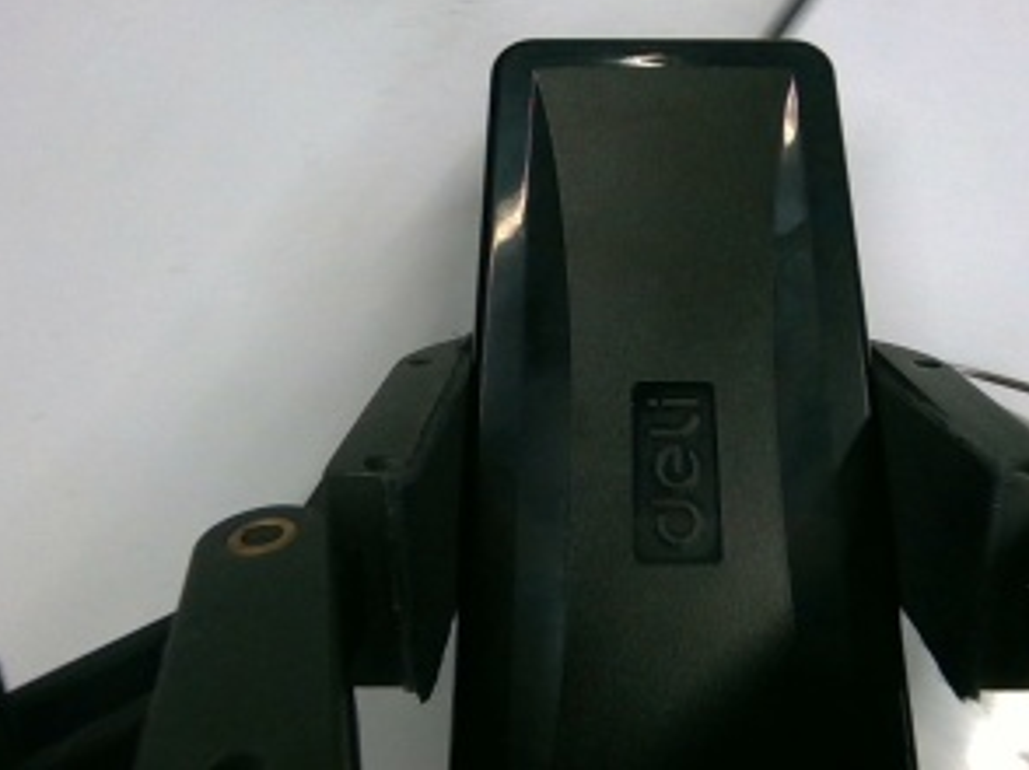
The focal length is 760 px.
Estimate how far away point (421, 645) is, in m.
0.069
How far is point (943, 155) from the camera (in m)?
0.135
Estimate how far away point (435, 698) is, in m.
0.105
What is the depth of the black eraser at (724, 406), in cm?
8.0
